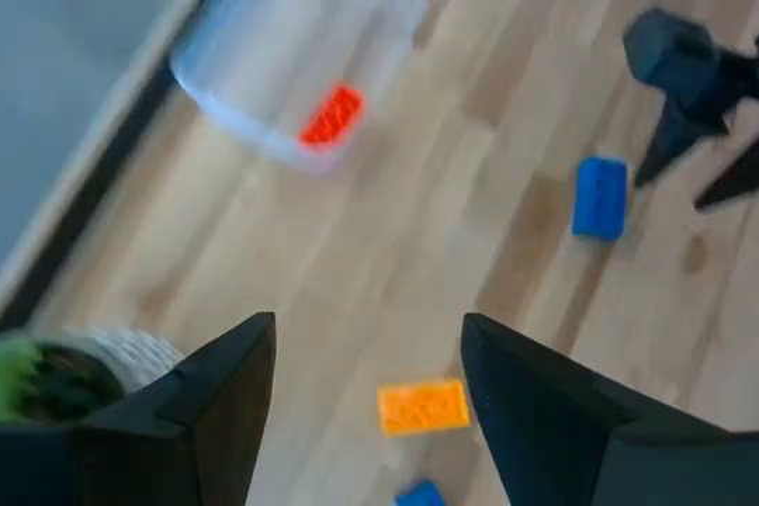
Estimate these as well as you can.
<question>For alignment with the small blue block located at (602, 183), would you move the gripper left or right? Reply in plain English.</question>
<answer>Looks like right.</answer>
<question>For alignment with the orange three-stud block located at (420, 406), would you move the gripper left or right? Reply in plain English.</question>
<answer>Looks like right.</answer>
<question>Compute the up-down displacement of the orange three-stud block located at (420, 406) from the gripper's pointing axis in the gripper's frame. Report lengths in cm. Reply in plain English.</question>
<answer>Approximately 16cm down.</answer>
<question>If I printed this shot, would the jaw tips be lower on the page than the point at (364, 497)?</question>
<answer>No.</answer>
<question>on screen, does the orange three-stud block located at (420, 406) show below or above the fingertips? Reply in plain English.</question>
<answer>In the photo, the orange three-stud block located at (420, 406) is below the fingertips.</answer>
